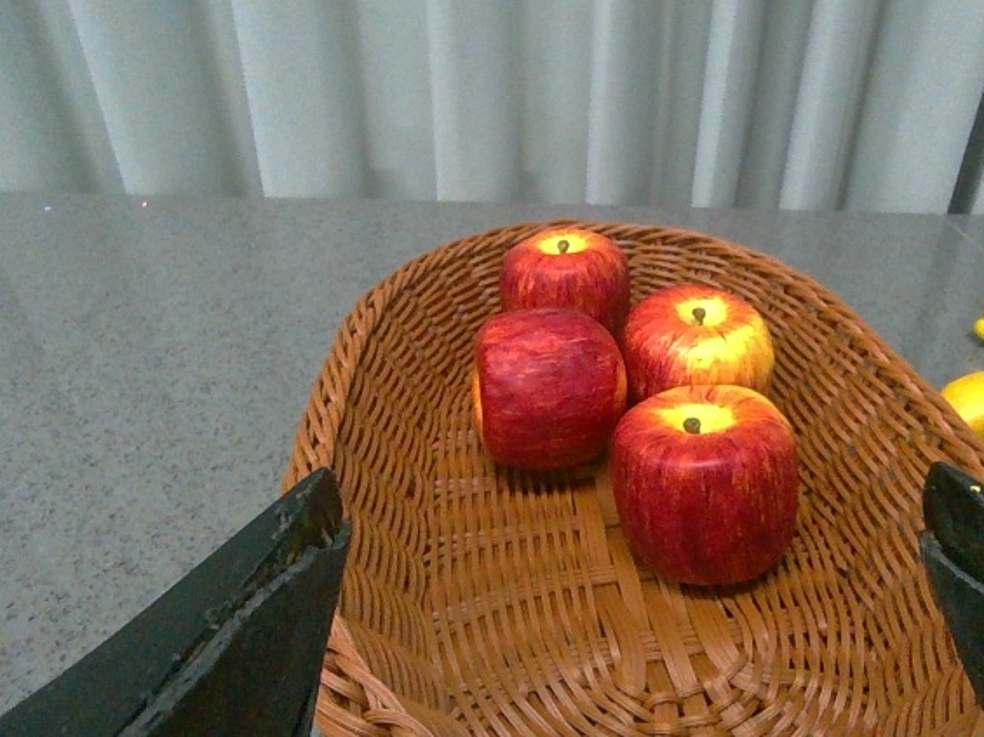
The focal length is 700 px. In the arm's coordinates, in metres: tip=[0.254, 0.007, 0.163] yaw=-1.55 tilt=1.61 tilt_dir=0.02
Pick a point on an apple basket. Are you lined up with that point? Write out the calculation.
Apple basket: pixel (500, 610)
Going straight down, the gripper lands: below the picture
Gap right in the picture ≈ -0.025 m
Gap up in the picture ≈ 0.091 m
Picture right, in the arm's axes = (cos(yaw), sin(yaw)) = (cos(-1.55), sin(-1.55)) = (0.021, -1.000)
Picture up, in the arm's axes = (-sin(yaw), cos(yaw)) = (1.000, 0.021)
Move = gap right · picture right + gap up · picture up = -0.025 · (0.021, -1.000) + 0.091 · (1.000, 0.021) = (0.090, 0.027) m
Goal = tip + move = (0.254, 0.007) + (0.090, 0.027) = (0.344, 0.034) m
Distance to move = √(0.090² + 0.027²) = 0.094 m
Lined up (within 0.02 m)? 0.094 ≥ 0.02, so no
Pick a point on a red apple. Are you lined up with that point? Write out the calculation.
Red apple: pixel (702, 453)
Going straight down, the gripper lands: below the picture
Gap right in the picture ≈ 0.042 m
Gap up in the picture ≈ 0.105 m
Picture right, in the arm's axes = (cos(yaw), sin(yaw)) = (cos(-1.55), sin(-1.55)) = (0.021, -1.000)
Picture up, in the arm's axes = (-sin(yaw), cos(yaw)) = (1.000, 0.021)
Move = gap right · picture right + gap up · picture up = 0.042 · (0.021, -1.000) + 0.105 · (1.000, 0.021) = (0.106, -0.040) m
Goal = tip + move = (0.254, 0.007) + (0.106, -0.040) = (0.360, -0.033) m
Distance to move = √(0.106² + (-0.040)²) = 0.113 m
Lined up (within 0.02 m)? 0.113 ≥ 0.02, so no
